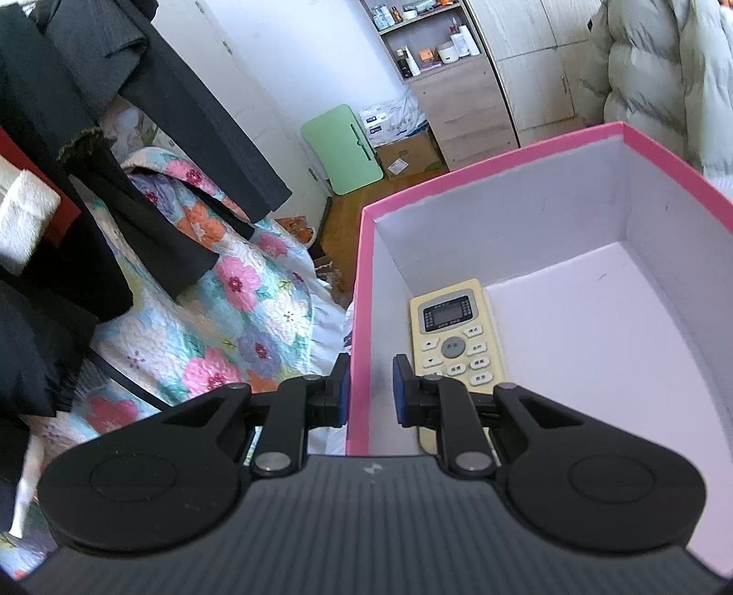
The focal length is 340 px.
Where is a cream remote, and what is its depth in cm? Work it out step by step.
Position in the image: (454, 338)
Edges: (413, 353), (495, 332)
Size in the image = sqrt((495 - 413)^2 + (353 - 332)^2) = 85 px
Physical size: about 5.5 cm
Distance = focal length * physical size / size in the image = 340 * 5.5 / 85 = 22.0 cm
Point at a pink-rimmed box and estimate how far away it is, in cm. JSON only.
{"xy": [596, 244], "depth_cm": 24.1}
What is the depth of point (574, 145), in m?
0.19
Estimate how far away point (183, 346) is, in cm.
62.8
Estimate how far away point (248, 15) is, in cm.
154.0
